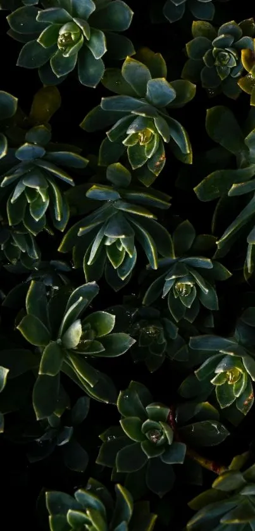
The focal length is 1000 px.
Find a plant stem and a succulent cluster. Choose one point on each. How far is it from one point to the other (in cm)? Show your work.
Plant stem: at (193, 452), depth ≈ 70.4 cm
Succulent cluster: at (142, 114), depth ≈ 66.9 cm
Gap across the image ≈ 23.6 cm
Depth gap = 70.4 - 66.9 = 3.5 cm
Straight-line distance = √(gap across the image² + depth gap²) = √(23.6² + 3.5²) = 23.9 cm
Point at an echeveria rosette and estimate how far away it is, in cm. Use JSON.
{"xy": [69, 342], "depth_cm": 67.1}
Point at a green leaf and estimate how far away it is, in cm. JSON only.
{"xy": [204, 433], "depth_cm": 70.2}
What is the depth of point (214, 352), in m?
0.727
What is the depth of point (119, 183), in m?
0.695
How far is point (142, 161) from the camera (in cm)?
69.6
